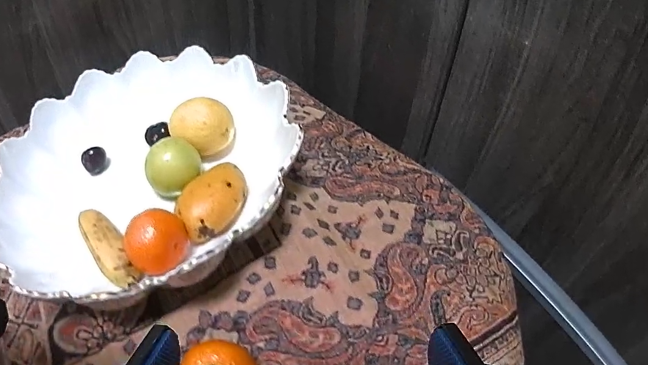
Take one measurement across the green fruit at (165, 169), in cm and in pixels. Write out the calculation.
True span ≈ 4.7 cm
Endpoints: (151, 185), (191, 144)
Span in pixels = sqrt((191 - 151)^2 + (185 - 144)^2) = 57 px
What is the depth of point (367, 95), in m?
0.432
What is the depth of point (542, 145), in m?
0.273
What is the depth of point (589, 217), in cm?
25.8
